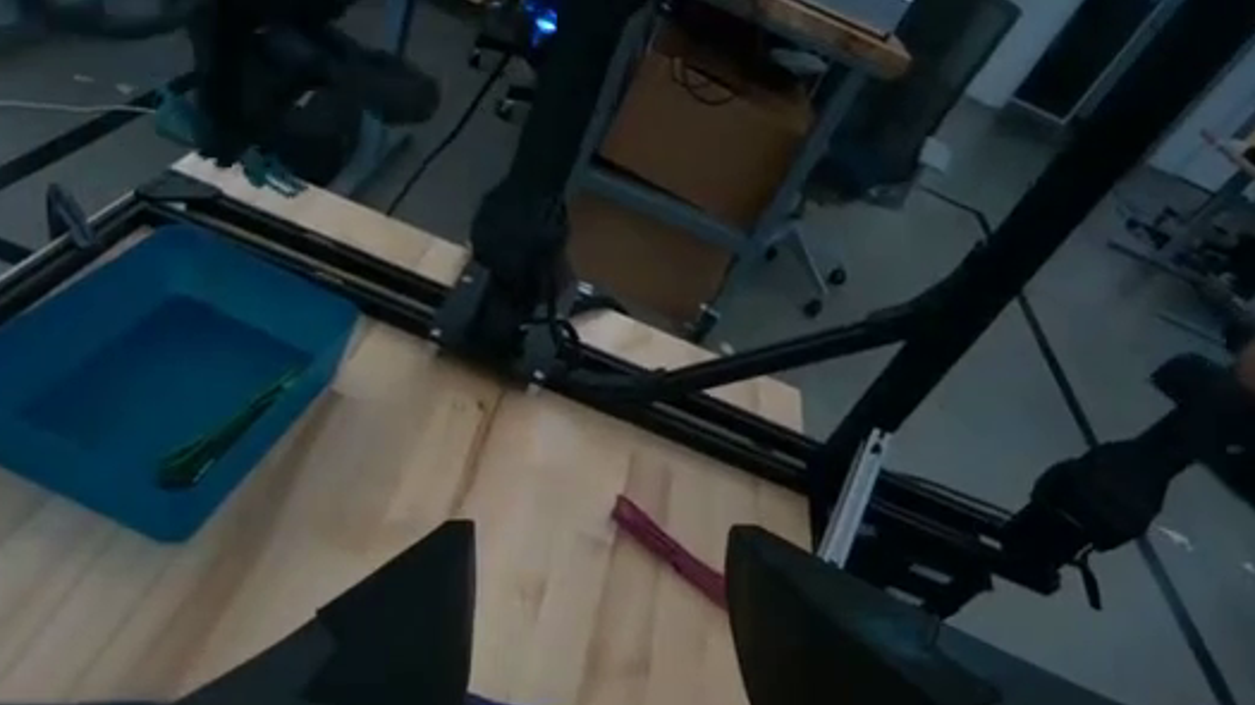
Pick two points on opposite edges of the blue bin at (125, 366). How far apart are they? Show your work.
Physical size ≈ 20.2 cm
Edges: (65, 289), (257, 462)
Apparent size = sqrt((257 - 65)^2 + (462 - 289)^2) = 258 px
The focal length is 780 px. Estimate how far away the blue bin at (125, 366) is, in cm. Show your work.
Distance = focal length * physical size / apparent size = 780 * 20.2 / 258 = 61.1 cm
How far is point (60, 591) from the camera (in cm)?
48.5
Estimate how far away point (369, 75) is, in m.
0.368
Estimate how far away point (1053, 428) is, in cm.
330.7
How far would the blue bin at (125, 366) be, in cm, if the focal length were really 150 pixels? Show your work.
Distance = focal length * physical size / apparent size = 150 * 20.2 / 258 = 11.7 cm
